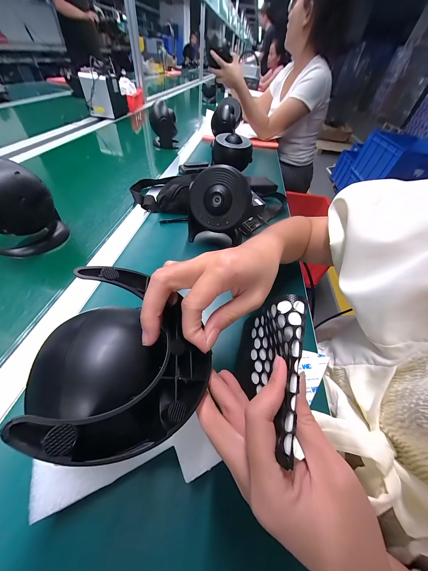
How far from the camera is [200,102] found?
1.723 m

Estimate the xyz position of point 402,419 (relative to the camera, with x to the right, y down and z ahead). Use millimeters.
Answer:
(152, 108, 156)

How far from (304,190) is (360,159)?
3.807 ft

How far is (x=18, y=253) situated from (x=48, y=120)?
157.5 centimetres

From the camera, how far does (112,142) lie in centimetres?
101.3

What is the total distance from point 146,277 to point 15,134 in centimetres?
178.0

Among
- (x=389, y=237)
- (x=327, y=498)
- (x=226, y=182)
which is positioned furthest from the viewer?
(x=226, y=182)

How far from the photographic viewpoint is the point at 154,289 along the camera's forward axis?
0.413 feet

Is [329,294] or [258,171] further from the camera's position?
[258,171]

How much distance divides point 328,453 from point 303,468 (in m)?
0.017

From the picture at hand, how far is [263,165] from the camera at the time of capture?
3.136 feet

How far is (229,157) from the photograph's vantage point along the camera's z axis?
56.9 centimetres

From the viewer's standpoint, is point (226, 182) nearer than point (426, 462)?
No

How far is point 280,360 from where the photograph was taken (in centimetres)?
13.4

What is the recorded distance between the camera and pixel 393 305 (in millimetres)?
174

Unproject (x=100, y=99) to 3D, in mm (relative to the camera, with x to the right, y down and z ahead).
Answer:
(-528, -865, 906)

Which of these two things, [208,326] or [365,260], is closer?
[208,326]

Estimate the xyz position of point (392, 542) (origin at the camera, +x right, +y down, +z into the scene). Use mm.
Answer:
(154, 221, 167)

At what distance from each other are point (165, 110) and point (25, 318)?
822mm

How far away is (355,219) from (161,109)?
84.6 centimetres

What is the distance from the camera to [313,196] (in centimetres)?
102.7

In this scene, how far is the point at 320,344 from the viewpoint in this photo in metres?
0.332

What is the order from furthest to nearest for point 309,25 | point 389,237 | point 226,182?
point 309,25, point 226,182, point 389,237
